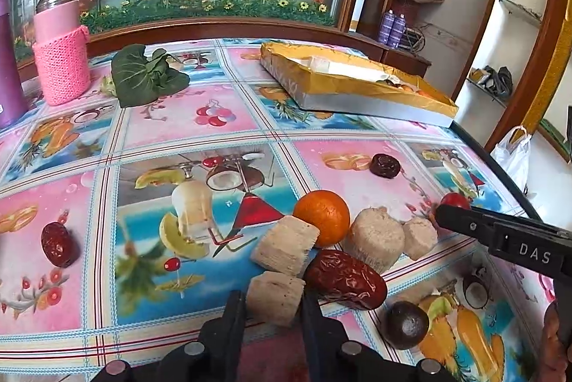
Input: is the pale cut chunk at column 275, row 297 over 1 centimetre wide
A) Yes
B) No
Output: A)
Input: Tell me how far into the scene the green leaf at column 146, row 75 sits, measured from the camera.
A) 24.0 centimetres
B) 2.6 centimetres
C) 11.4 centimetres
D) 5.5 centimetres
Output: A)
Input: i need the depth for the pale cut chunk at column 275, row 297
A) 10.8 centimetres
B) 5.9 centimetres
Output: A)
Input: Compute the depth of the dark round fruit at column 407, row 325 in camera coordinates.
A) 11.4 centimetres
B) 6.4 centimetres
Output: A)
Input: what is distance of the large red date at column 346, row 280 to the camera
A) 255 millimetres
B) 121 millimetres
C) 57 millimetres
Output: B)
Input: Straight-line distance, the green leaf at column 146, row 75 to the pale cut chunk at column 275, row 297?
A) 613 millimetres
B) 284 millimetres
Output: B)
